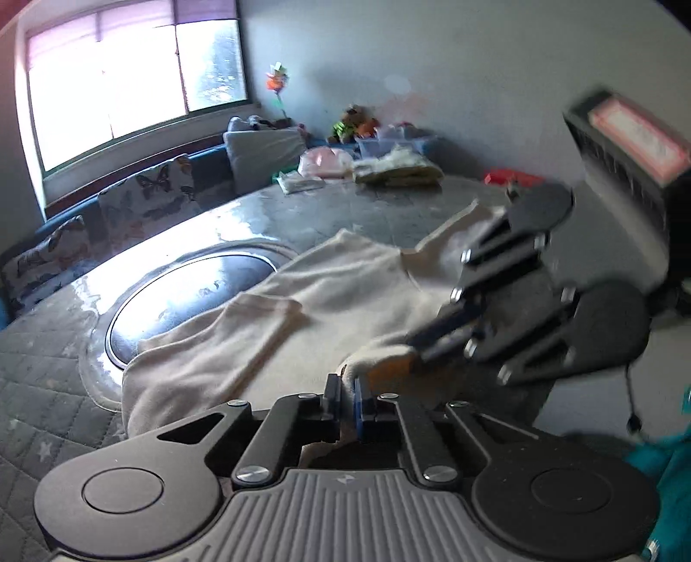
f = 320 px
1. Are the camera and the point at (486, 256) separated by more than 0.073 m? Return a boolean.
True
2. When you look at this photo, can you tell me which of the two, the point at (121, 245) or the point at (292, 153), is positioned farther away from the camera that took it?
point at (292, 153)
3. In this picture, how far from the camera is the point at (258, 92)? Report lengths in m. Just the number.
2.428
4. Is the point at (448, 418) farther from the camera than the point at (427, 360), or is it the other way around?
point at (427, 360)
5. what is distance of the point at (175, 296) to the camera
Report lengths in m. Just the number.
0.361
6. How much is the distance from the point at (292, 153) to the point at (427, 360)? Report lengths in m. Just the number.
2.130
